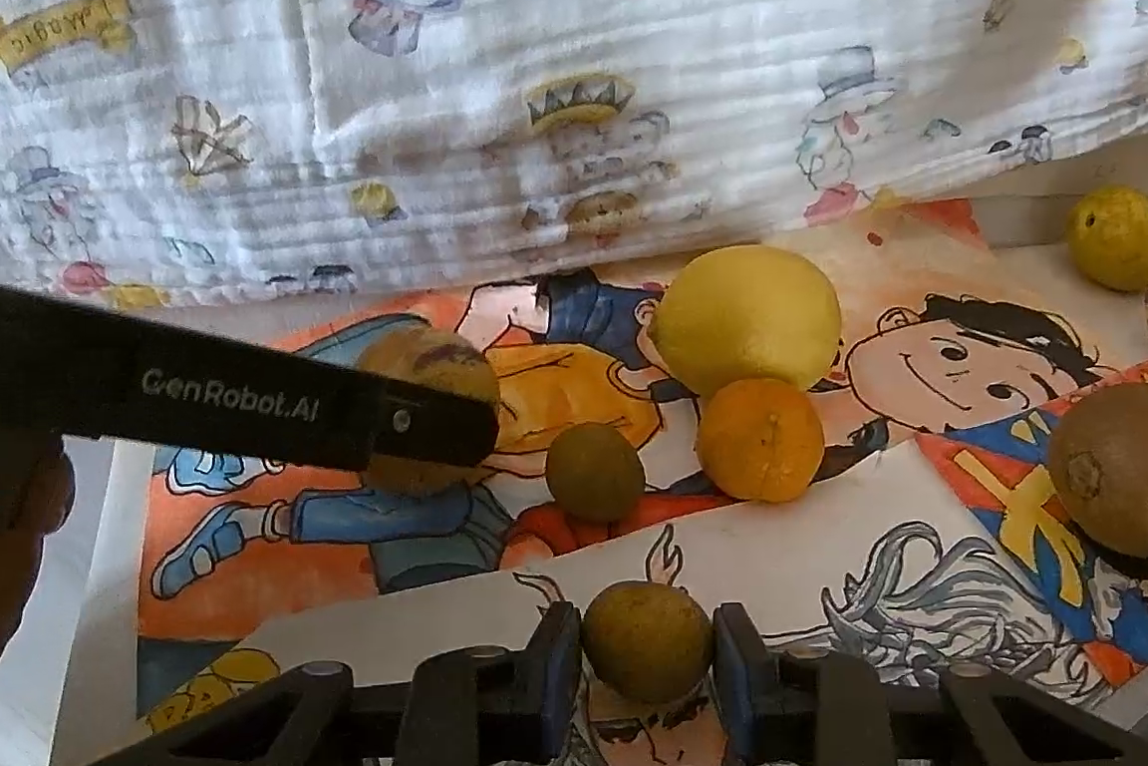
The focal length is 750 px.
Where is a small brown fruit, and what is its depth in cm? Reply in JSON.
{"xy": [594, 472], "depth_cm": 21.0}
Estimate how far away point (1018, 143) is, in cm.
29.5
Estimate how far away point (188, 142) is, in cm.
21.0
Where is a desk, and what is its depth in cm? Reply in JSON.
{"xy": [112, 536], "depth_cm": 21.6}
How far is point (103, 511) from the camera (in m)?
0.227
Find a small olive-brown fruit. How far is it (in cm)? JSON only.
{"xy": [646, 638], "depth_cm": 13.2}
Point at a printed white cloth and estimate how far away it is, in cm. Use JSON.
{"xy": [639, 5], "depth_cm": 22.2}
